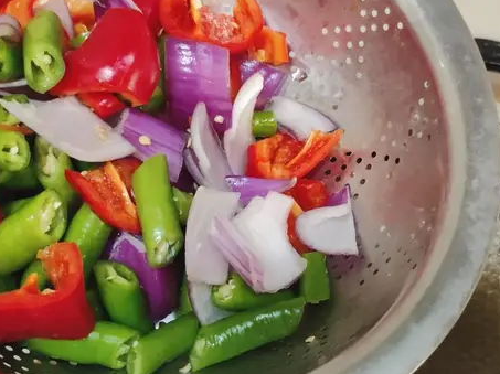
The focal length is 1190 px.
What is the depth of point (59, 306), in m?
0.42
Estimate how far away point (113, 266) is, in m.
0.46
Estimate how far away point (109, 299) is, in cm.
44.9
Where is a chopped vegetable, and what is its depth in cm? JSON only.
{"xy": [72, 129], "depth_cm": 46.2}
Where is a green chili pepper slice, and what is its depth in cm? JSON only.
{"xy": [245, 332], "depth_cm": 43.8}
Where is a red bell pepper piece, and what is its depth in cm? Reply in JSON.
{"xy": [29, 301], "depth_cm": 41.3}
